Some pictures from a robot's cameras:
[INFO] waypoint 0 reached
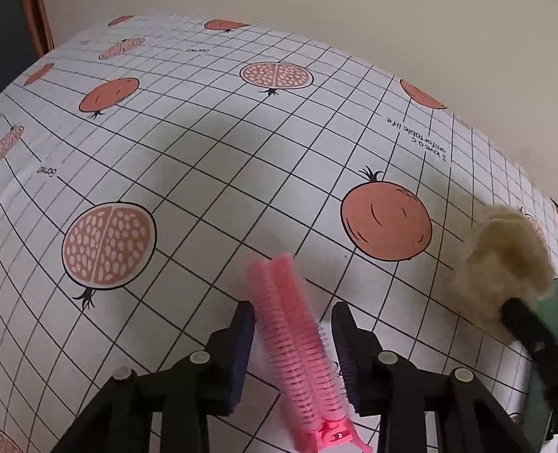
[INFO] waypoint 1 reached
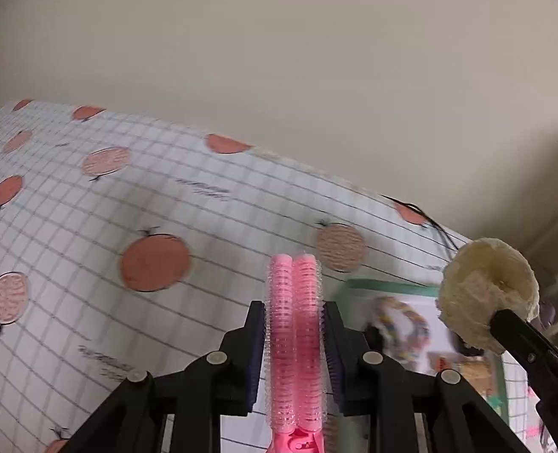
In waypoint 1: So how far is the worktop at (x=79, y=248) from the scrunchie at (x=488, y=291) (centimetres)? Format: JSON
{"answer_cm": 33.6}
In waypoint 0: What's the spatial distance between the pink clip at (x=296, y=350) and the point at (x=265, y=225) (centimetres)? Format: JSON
{"answer_cm": 7.4}
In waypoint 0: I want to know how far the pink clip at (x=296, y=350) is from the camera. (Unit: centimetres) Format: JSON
{"answer_cm": 9.9}
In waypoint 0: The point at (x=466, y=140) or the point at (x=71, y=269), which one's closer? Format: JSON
{"answer": "point at (x=71, y=269)"}
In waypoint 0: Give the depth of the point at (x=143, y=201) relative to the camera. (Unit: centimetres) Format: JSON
{"answer_cm": 15.0}
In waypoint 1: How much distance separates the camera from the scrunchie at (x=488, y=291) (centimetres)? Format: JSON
{"answer_cm": 11.3}
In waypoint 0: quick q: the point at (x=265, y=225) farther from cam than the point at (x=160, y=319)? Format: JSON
{"answer": true}
